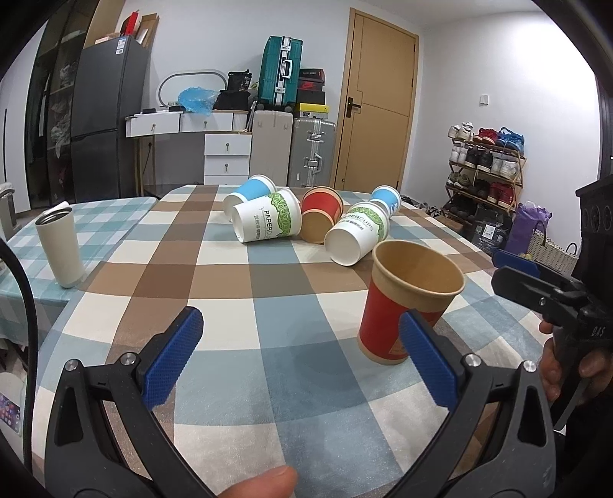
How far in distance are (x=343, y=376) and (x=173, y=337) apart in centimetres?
14.6

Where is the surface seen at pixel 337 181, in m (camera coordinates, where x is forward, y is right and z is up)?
(2.609, 0.420, 0.685)

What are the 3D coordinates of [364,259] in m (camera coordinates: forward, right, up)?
(0.360, 0.099, -0.027)

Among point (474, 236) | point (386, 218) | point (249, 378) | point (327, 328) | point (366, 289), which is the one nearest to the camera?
point (249, 378)

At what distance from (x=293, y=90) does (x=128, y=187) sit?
1704 mm

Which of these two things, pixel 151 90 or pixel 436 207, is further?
pixel 436 207

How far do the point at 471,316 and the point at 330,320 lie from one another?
20.0 centimetres

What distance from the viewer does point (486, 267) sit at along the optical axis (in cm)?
37.5

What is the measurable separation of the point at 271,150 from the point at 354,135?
1203 mm

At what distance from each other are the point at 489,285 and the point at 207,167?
1.873m

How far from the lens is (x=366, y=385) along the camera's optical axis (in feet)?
0.529

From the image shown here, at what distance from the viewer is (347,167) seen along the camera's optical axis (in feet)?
8.447

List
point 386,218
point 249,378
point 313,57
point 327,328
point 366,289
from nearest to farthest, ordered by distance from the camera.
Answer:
point 249,378 < point 327,328 < point 366,289 < point 386,218 < point 313,57

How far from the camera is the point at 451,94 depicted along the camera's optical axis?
197.4 centimetres

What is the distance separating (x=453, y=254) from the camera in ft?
1.358

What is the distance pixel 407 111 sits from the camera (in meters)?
2.518

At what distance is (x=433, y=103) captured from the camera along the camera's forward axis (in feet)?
7.528

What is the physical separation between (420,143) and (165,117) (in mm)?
2865

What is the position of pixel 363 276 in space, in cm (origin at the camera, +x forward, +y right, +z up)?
(31.6, 8.6, -4.7)

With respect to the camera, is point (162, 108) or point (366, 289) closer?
point (366, 289)

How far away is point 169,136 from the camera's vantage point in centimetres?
188.5

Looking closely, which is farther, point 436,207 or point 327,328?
point 436,207

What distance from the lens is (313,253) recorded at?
357 mm
